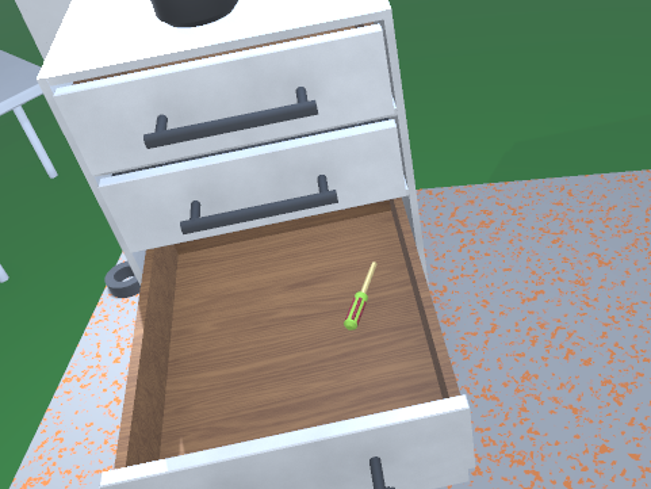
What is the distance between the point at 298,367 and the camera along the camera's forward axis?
2.019ft

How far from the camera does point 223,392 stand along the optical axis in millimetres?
611

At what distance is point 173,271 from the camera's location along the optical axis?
0.738m

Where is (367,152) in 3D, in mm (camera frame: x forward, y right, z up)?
(608, 35, 76)

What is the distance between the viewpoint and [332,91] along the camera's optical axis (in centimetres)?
57.2

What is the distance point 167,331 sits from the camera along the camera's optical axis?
2.195ft

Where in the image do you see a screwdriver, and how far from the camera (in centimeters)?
(359, 302), 64.4 centimeters

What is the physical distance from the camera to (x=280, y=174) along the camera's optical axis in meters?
0.614

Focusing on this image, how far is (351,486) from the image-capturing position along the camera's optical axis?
1.660 feet

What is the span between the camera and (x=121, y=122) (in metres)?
0.574

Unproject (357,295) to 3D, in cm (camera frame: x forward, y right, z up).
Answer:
(65.1, 2.9, -4.6)
